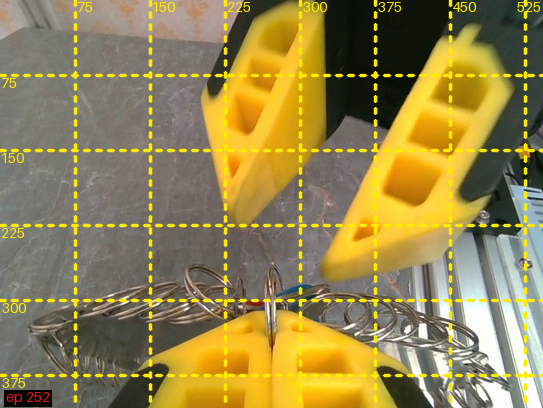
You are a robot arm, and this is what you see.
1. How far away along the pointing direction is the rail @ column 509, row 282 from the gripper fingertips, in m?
Approximately 0.155m
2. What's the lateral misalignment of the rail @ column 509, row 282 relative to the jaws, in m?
Right by 0.199m
